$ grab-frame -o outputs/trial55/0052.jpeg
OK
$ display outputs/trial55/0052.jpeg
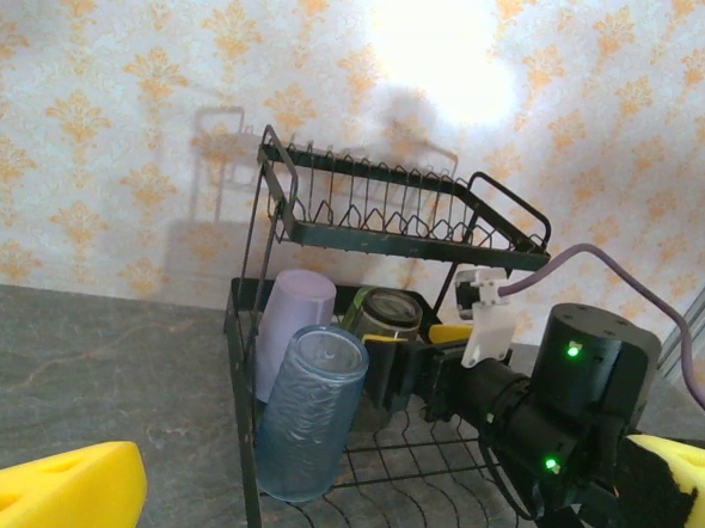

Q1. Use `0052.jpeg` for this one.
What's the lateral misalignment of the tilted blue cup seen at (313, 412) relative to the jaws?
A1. Left: 2.2 in.

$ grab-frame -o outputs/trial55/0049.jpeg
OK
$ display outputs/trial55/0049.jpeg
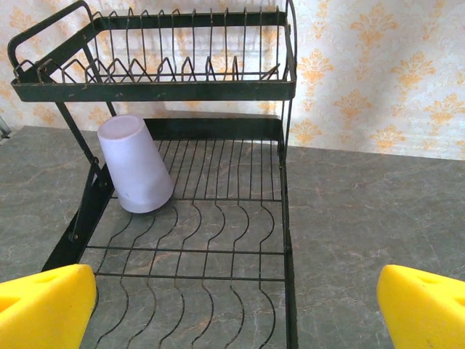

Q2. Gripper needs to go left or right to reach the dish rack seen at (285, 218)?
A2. Right.

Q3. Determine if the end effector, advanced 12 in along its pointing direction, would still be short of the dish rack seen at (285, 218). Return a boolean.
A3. False

